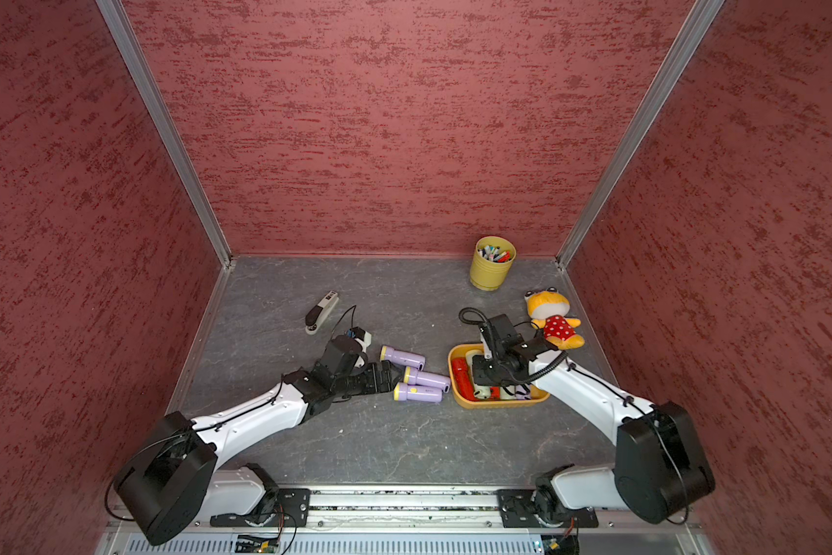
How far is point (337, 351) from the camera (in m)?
0.647
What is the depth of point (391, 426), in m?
0.871
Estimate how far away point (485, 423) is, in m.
0.879
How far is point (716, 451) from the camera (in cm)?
70.7
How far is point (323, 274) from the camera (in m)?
1.191
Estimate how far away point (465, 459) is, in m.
0.825
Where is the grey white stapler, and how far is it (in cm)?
(328, 303), 105.9 cm
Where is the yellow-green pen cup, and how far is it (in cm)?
(492, 258), 105.6 cm
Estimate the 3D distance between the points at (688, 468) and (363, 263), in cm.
94.9
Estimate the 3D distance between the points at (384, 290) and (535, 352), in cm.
59.1
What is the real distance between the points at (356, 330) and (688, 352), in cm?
72.5
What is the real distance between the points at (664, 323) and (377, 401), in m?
0.715
